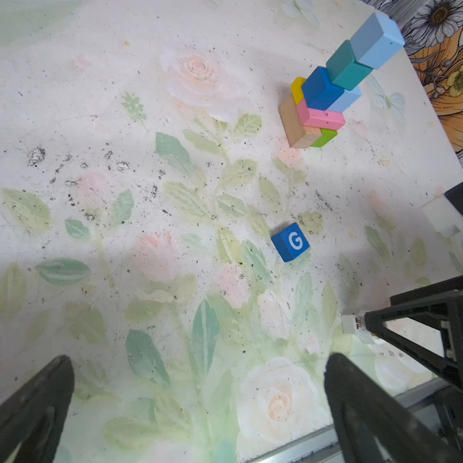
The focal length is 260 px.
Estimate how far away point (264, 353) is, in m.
0.238
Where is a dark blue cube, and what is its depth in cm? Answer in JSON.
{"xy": [291, 243], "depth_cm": 27.3}
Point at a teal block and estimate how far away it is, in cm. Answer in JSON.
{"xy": [347, 73], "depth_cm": 27.9}
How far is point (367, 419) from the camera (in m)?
0.075
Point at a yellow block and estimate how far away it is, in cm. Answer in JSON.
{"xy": [299, 81], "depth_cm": 32.6}
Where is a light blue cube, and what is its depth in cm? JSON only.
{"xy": [378, 41], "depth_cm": 24.8}
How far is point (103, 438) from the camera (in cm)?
17.6
